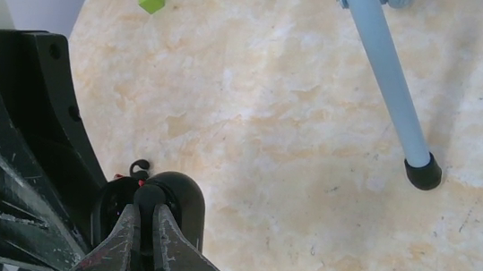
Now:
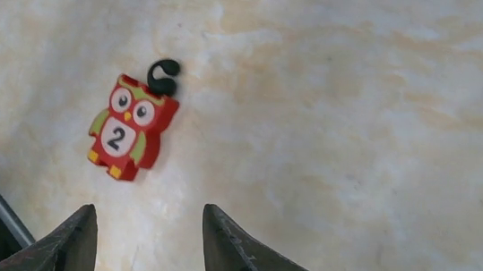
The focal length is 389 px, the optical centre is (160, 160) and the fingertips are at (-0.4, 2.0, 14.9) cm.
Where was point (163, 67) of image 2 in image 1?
[139, 165]
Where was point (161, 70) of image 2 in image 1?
[138, 167]
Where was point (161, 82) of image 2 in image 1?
[138, 174]
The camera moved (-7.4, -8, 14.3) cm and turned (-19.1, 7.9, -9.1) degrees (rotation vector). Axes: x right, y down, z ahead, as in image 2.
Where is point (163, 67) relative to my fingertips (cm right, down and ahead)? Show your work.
Same point in image 1: (139, 165)
Lens distortion: small
Without the rotation = (139, 165) rotated by (19.1, -7.9, 9.1) degrees = (92, 22)
Parallax in x = 92 - 163 = -71 px
Pixels from centre = 92 - 160 = -68 px
Depth = (focal length * move right - pixels from centre * move ahead) / parallax = (389 * (-7.4) - (-68) * 14.3) / (-71) = (-2878.6 - (-972.4)) / (-71) = -1906.2 / (-71) = 26.8 cm
Right of the camera = (x - centre x) * depth / focal length = (163 - 160) * 26.8 / 389 = 0.2 cm
Down from the camera = (y - centre y) * depth / focal length = (67 - 160) * 26.8 / 389 = -6.4 cm
Offset = (right, down, depth) - fingertips = (0.2, -6.4, 26.8) - (-0.4, 2.0, 14.9) = (0.6, -8.4, 11.9) cm
Between the fingers? no
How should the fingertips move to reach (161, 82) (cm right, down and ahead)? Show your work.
Same point in image 1: (138, 174)
Lens distortion: small
Without the rotation = (138, 174) rotated by (19.1, -7.9, 9.1) degrees = (90, 32)
Parallax in x = 90 - 161 = -71 px
Pixels from centre = 90 - 160 = -70 px
Depth = (focal length * move right - pixels from centre * move ahead) / parallax = (389 * (-7.4) - (-70) * 14.3) / (-71) = (-2878.6 - (-1001)) / (-71) = -1877.6 / (-71) = 26.4 cm
Right of the camera = (x - centre x) * depth / focal length = (161 - 160) * 26.4 / 389 = 0.1 cm
Down from the camera = (y - centre y) * depth / focal length = (82 - 160) * 26.4 / 389 = -5.3 cm
Offset = (right, down, depth) - fingertips = (0.1, -5.3, 26.4) - (-0.4, 2.0, 14.9) = (0.5, -7.3, 11.5) cm
Between the fingers? no
